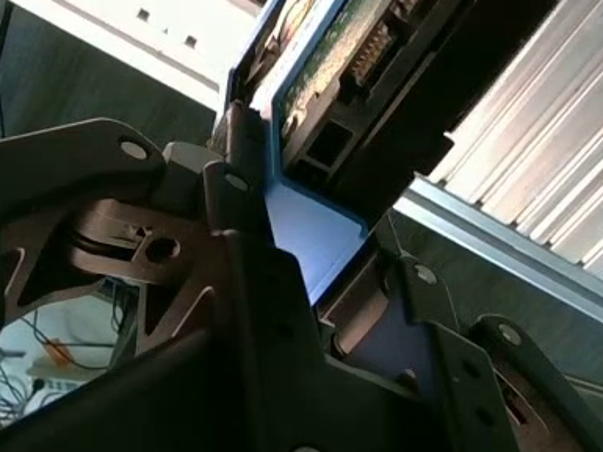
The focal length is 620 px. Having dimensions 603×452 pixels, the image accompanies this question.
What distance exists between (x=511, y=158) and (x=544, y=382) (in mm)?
437

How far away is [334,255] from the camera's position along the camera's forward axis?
135 mm

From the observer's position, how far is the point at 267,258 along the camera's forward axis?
0.311 feet

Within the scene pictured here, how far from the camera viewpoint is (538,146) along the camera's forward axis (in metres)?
0.52

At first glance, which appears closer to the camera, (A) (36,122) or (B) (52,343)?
(A) (36,122)

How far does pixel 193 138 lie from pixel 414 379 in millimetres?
1295

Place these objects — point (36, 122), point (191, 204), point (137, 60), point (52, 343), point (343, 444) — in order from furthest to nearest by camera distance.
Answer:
1. point (52, 343)
2. point (36, 122)
3. point (137, 60)
4. point (191, 204)
5. point (343, 444)

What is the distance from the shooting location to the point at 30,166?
0.09 m

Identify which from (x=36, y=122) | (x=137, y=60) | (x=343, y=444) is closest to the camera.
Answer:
(x=343, y=444)

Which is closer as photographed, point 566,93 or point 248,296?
point 248,296

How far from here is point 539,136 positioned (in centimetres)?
51.4

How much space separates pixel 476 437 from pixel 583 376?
6.143 feet

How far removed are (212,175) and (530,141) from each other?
0.45 metres

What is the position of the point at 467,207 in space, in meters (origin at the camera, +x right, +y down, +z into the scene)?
(0.142, -0.016, 0.545)

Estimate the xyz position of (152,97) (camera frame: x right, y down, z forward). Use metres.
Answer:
(-0.318, -0.274, 1.300)

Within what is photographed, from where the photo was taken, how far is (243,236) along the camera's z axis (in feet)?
0.32

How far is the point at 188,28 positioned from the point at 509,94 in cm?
25.3

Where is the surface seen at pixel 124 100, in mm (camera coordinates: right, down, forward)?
(-380, -269, 1302)

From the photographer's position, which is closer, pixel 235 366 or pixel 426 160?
pixel 235 366

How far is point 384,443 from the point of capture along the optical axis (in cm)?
8.2

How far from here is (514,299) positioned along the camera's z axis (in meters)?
1.61

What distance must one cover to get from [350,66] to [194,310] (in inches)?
2.29

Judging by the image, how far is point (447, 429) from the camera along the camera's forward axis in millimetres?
86
